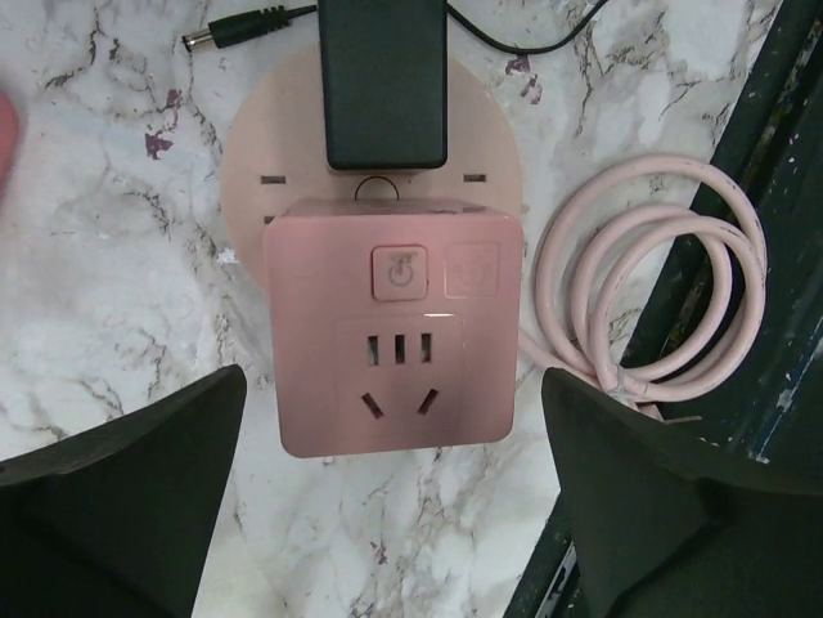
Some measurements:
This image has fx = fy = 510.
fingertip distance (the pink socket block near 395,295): 0.041 metres
